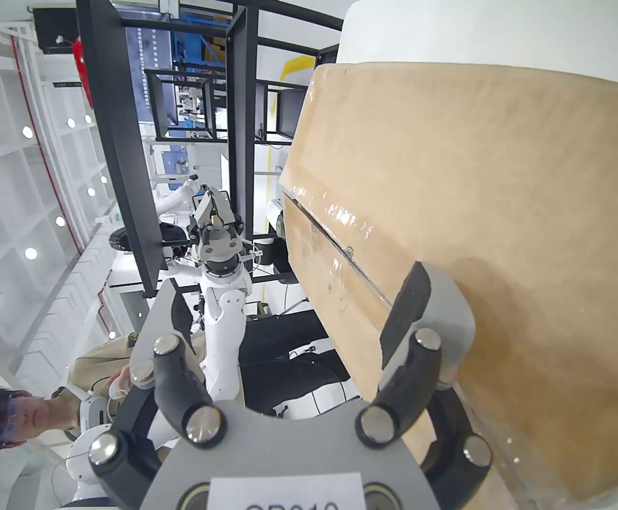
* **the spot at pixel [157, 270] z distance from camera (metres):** 0.821
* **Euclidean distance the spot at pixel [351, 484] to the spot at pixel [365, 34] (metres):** 0.539
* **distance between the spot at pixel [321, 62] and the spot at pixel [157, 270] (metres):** 1.002
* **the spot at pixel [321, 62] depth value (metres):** 0.856
